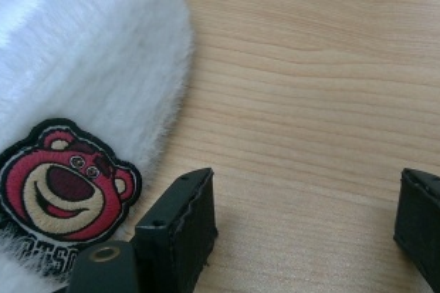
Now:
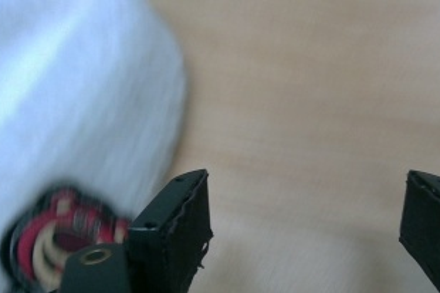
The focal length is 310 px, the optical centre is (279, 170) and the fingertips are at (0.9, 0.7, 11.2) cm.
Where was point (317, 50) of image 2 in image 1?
[328, 13]
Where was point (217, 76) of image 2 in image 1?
[225, 35]
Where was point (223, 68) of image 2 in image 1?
[231, 28]
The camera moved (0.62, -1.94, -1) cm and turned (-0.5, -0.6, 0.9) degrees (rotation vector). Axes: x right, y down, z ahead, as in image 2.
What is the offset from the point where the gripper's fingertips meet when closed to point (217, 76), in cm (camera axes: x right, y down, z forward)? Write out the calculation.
Match in image 1: (225, 35)
Lens distortion: small
With the camera's turn undone = (225, 35) rotated by (0.5, 0.6, -0.9) degrees = (226, 33)
Parallax in y = 33 − 76 = -43 px
Pixels from centre = 33 − 170 = -137 px
Depth = (focal length × move down − pixels from centre × move ahead) / parallax = (310 × (-1.94) − (-137) × (-1)) / (-43) = (-601.4 − 137) / (-43) = -738.4 / (-43) = 17.2 cm
Right of the camera = (x − centre x) × depth / focal length = (217 − 279) × 17.2 / 310 = -3.4 cm
Down from the camera = (y − centre y) × depth / focal length = (76 − 170) × 17.2 / 310 = -5.2 cm
From the fingertips = (right, down, depth) − fingertips = (-3.4, -5.2, 17.2) − (0.9, 0.7, 11.2) = (-4.3, -5.9, 6.0) cm
Between the fingers? no
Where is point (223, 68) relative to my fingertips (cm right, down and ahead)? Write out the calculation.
Match in image 1: (231, 28)
Lens distortion: small
With the camera's turn undone = (231, 28) rotated by (0.5, 0.6, -0.9) degrees = (232, 26)
Parallax in y = 26 − 68 = -42 px
Pixels from centre = 26 − 170 = -144 px
Depth = (focal length × move down − pixels from centre × move ahead) / parallax = (310 × (-1.94) − (-144) × (-1)) / (-42) = (-601.4 − 144) / (-42) = -745.4 / (-42) = 17.7 cm
Right of the camera = (x − centre x) × depth / focal length = (223 − 279) × 17.7 / 310 = -3.2 cm
Down from the camera = (y − centre y) × depth / focal length = (68 − 170) × 17.7 / 310 = -5.8 cm
From the fingertips = (right, down, depth) − fingertips = (-3.2, -5.8, 17.7) − (0.9, 0.7, 11.2) = (-4.1, -6.5, 6.5) cm
Between the fingers? no
